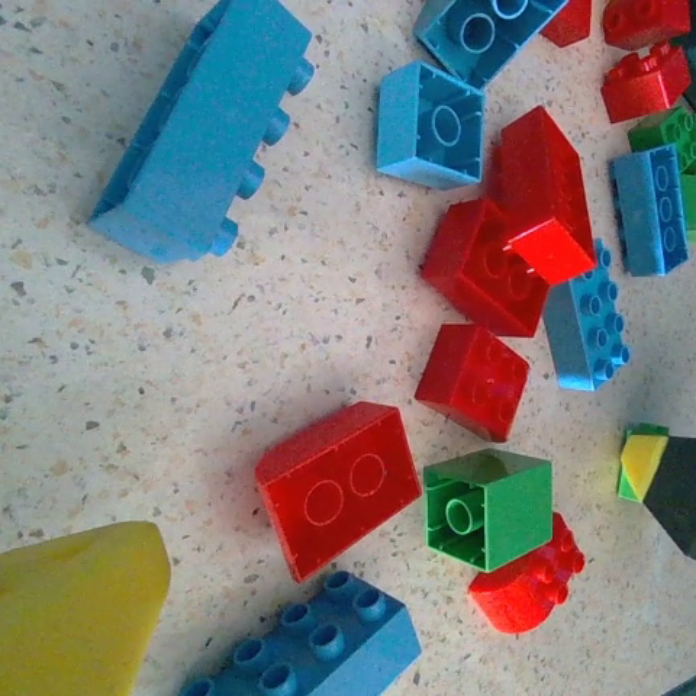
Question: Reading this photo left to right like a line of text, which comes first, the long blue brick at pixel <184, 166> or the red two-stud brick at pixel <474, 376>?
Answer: the long blue brick

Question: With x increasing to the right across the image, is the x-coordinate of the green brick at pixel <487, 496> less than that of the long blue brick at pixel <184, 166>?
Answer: no

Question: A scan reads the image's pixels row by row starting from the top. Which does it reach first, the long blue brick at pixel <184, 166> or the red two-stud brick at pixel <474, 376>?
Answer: the long blue brick

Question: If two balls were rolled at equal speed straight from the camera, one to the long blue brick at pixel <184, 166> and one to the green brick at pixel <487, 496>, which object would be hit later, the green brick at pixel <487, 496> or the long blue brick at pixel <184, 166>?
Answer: the green brick

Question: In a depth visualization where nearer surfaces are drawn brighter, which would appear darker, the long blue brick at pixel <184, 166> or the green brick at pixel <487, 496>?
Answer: the green brick

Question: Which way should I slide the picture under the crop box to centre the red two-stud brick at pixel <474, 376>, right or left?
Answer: left

